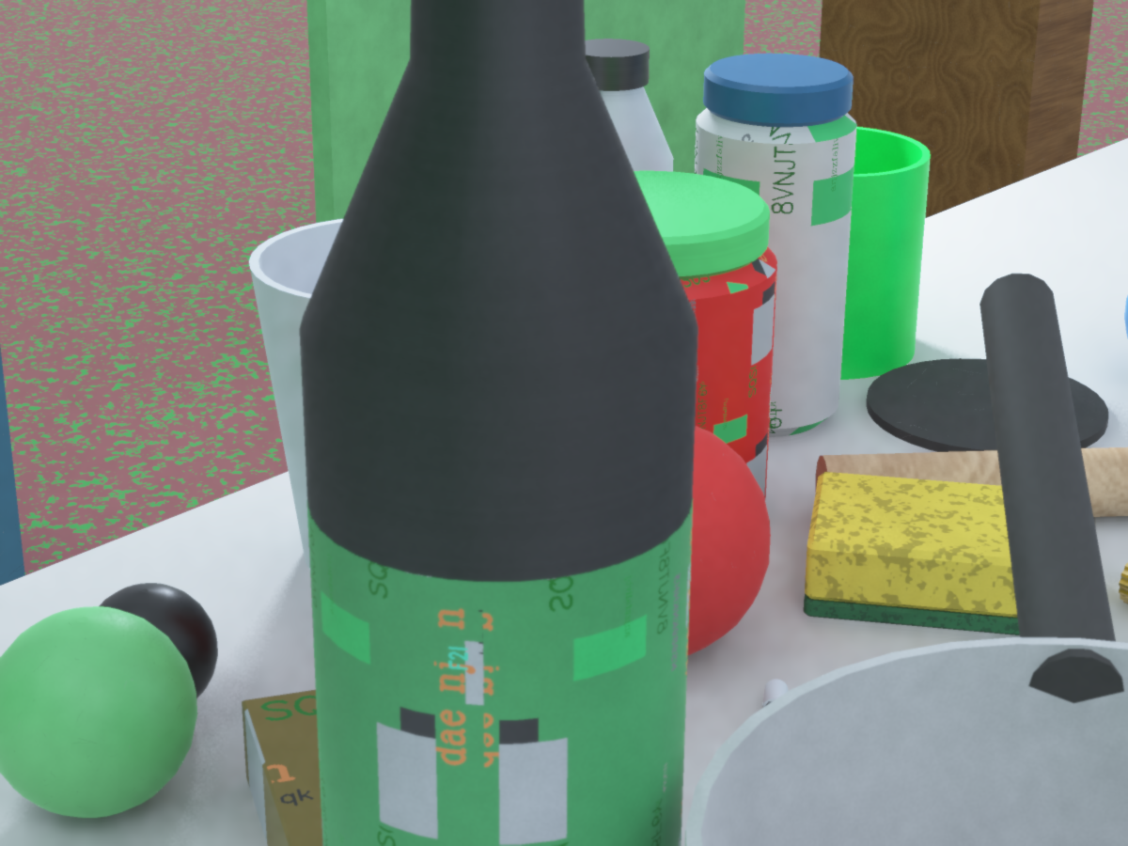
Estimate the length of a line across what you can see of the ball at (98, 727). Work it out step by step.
Actual size: about 5.6 cm
Edges: (98, 606), (98, 817)
Apparent size = 817 - 606 = 211 px
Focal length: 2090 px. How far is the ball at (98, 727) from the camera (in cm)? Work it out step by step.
Distance from the camera = focal length * actual size / apparent size = 2090 * 5.6 / 211 = 55.5 cm
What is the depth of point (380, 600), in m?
0.39
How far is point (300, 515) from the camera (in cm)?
69.8
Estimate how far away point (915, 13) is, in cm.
227.0
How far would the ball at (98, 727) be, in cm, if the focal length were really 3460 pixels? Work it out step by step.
Distance from the camera = focal length * actual size / apparent size = 3460 * 5.6 / 211 = 91.8 cm
